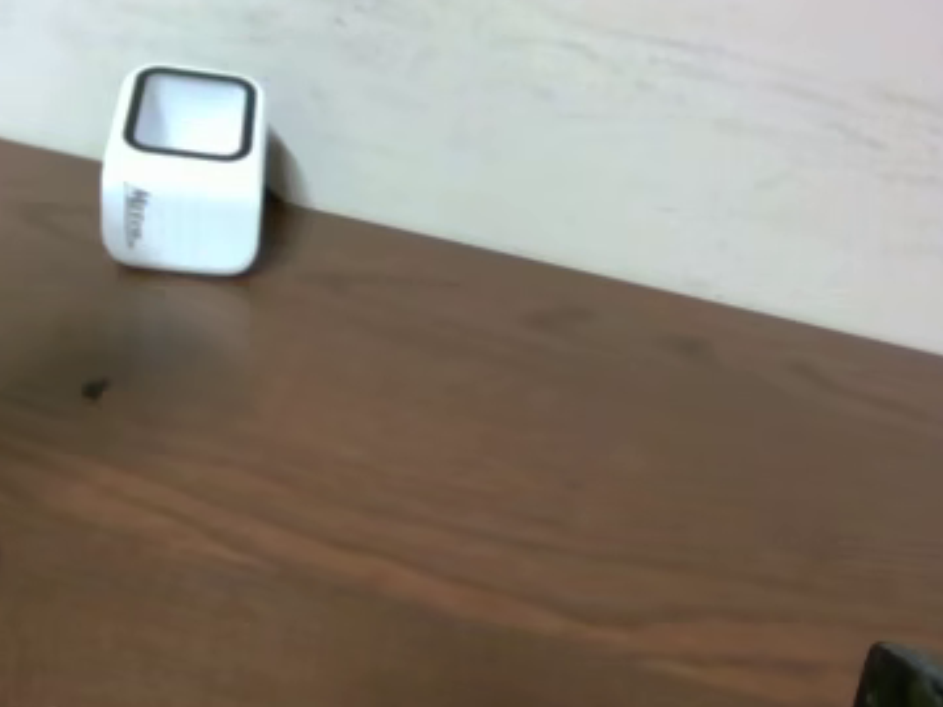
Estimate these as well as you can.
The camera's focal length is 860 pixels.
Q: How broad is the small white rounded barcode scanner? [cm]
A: 8.6 cm
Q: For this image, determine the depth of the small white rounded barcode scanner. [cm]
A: 49.0 cm
